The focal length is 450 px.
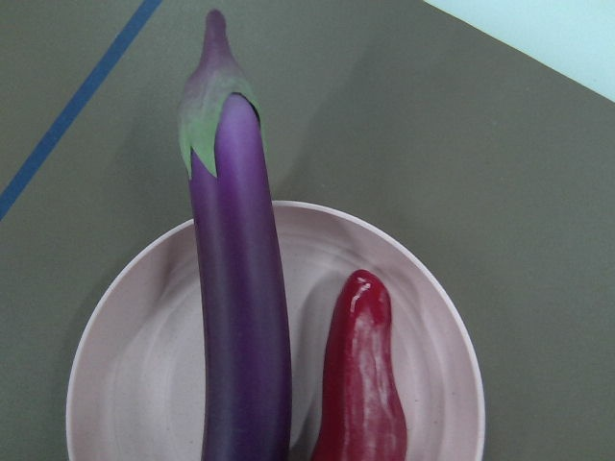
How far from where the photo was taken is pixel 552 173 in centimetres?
24.4

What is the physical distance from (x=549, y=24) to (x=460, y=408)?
8.86 inches

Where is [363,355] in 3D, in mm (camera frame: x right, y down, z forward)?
(26, 57, 207)

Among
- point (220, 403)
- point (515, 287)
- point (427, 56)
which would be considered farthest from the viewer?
point (427, 56)

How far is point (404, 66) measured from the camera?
0.260m

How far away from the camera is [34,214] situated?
26.6 centimetres

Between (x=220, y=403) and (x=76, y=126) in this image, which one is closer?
(x=220, y=403)

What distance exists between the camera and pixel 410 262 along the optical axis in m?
0.217

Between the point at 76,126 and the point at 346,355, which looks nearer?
the point at 346,355

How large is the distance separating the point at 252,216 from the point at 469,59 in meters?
0.164

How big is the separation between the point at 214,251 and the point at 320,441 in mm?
102

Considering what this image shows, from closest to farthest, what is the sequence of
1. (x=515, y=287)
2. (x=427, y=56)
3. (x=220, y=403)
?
(x=220, y=403) → (x=515, y=287) → (x=427, y=56)

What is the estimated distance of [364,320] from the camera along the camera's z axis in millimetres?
211

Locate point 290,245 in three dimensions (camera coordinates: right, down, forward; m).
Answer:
(-0.009, 0.007, 0.243)

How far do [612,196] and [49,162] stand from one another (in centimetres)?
32.3

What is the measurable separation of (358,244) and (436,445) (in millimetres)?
106

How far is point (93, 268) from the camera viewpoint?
25.8 centimetres

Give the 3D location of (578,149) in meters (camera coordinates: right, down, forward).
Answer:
(0.150, -0.046, 0.245)

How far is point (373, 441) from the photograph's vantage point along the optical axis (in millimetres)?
198

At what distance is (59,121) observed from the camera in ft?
0.895

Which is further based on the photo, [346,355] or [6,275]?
[6,275]

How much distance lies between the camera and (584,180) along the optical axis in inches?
9.55

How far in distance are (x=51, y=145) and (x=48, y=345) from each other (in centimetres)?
11.9
